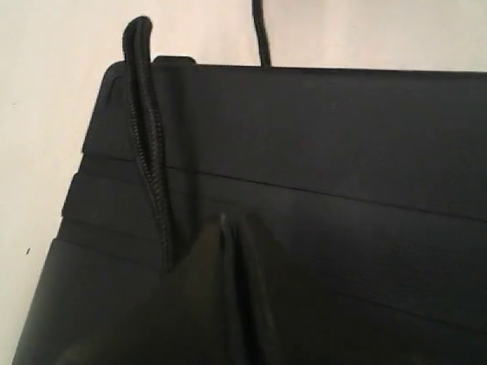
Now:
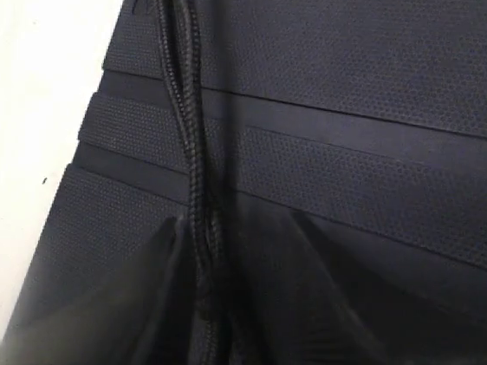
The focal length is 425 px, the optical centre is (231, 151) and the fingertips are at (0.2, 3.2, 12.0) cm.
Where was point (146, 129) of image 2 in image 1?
[123, 205]
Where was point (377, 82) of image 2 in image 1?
[307, 162]
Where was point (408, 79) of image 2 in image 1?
[330, 159]
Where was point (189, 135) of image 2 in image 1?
[158, 207]
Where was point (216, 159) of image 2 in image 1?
[183, 229]
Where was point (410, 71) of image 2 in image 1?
[332, 153]
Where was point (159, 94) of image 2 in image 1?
[132, 173]
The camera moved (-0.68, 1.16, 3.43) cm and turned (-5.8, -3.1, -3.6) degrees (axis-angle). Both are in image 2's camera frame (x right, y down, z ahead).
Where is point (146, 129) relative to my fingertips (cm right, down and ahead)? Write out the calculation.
Match in image 1: (123, 205)
Lens distortion: small
Corrected for the turn = (123, 205) rotated by (5.8, 3.1, 3.6) degrees = (146, 155)
Parallax in y = 155 - 129 = 26 px
Pixels from centre = 155 - 151 = 4 px
Depth = (focal length * move down - pixels from centre * move ahead) / parallax = (425 * 1.16 - 4 * 3.43) / 26 = (493 - 13.72) / 26 = 479.28 / 26 = 18.4 cm
Right of the camera = (x - centre x) * depth / focal length = (146 - 231) * 18.4 / 425 = -3.7 cm
Down from the camera = (y - centre y) * depth / focal length = (129 - 151) * 18.4 / 425 = -1.0 cm
From the fingertips = (right, down, depth) - fingertips = (-3.7, -1.0, 18.4) - (0.2, 3.2, 12.0) = (-3.9, -4.2, 6.4) cm
Between the fingers? no
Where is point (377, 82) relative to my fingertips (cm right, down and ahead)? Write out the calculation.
Match in image 1: (307, 162)
Lens distortion: small
Corrected for the turn = (307, 162) rotated by (5.8, 3.1, 3.6) degrees = (332, 124)
Parallax in x = 332 - 377 = -45 px
Pixels from centre = 332 - 231 = 101 px
Depth = (focal length * move right - pixels from centre * move ahead) / parallax = (425 * (-0.68) - 101 * 3.43) / (-45) = (-289 - 346.43) / (-45) = -635.43 / (-45) = 14.1 cm
Right of the camera = (x - centre x) * depth / focal length = (377 - 231) * 14.1 / 425 = 4.8 cm
Down from the camera = (y - centre y) * depth / focal length = (82 - 151) * 14.1 / 425 = -2.3 cm
From the fingertips = (right, down, depth) - fingertips = (4.8, -2.3, 14.1) - (0.2, 3.2, 12.0) = (4.6, -5.5, 2.1) cm
Between the fingers? no
